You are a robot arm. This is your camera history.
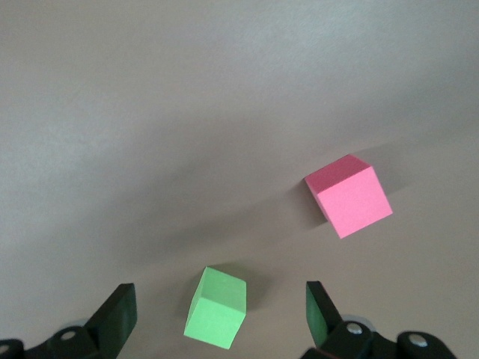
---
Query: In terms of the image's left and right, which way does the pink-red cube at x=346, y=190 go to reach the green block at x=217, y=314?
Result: left
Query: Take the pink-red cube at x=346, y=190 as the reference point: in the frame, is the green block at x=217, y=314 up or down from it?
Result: down
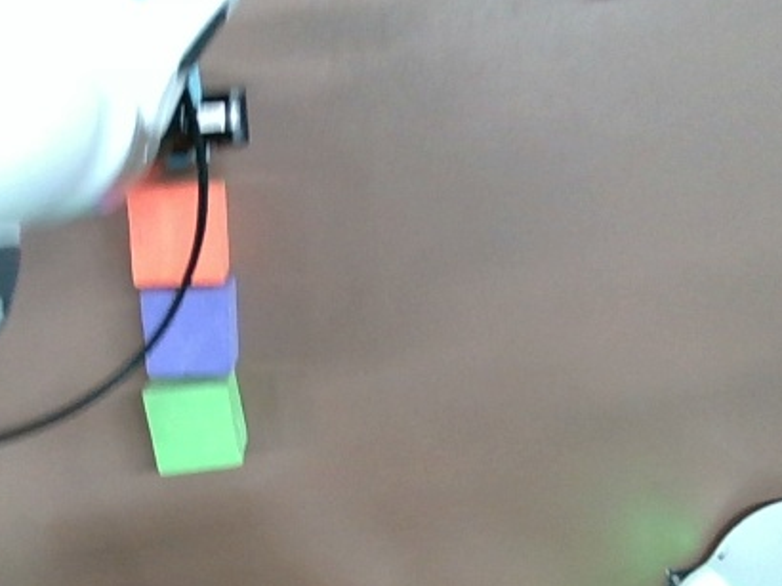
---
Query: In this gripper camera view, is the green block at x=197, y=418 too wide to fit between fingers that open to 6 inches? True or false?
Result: false
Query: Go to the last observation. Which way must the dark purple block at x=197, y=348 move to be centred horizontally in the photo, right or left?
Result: right
